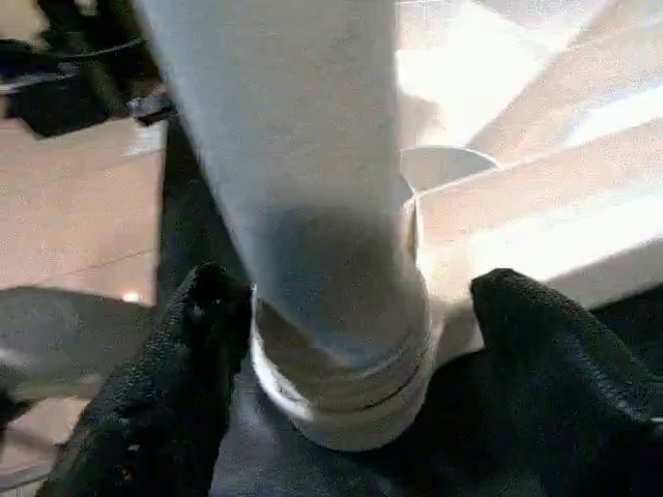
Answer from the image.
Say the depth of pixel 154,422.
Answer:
About 6.1 centimetres.
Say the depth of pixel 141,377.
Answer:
About 6.5 centimetres.
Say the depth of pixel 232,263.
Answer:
About 19.0 centimetres.
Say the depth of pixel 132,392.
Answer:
About 6.2 centimetres.
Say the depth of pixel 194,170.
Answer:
About 24.5 centimetres.
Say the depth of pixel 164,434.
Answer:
About 6.2 centimetres.
